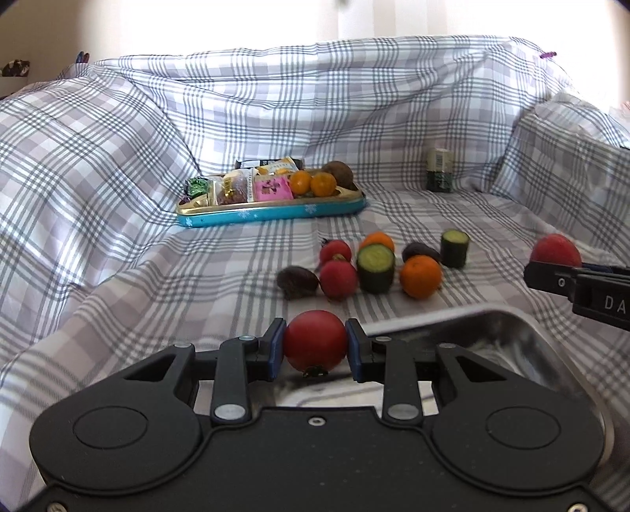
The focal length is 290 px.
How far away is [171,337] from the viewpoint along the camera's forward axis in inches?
8.76

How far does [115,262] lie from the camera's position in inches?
12.96

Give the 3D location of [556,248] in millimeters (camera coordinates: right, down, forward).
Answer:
(164, -6, 153)

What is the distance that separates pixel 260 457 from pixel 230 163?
619 mm

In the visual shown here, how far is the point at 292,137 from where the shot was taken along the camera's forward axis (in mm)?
566

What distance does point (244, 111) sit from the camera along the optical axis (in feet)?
1.678

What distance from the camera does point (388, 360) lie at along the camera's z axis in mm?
87

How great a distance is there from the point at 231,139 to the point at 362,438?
0.619m

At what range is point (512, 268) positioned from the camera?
1.015 feet

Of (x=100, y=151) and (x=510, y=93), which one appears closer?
(x=100, y=151)

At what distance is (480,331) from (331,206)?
282mm

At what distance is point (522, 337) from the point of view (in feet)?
0.687

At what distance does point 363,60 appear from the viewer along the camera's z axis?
1.648ft

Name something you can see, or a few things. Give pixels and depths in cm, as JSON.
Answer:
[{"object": "apple", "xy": [556, 249], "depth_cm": 15.3}, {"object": "checked sheet", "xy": [118, 236], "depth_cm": 35.3}, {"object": "red tomato", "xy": [315, 339], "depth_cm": 12.9}, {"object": "blue tin tray", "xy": [272, 211], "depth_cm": 42.7}, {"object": "small dark jar", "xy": [440, 169], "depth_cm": 55.7}, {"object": "steel tray", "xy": [512, 327], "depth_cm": 21.8}]

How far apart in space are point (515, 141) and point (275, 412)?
69.0 centimetres

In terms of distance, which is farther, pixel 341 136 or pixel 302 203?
pixel 341 136

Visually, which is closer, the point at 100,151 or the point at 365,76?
the point at 100,151

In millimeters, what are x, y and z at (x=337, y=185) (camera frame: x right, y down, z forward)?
(31, -118, 466)
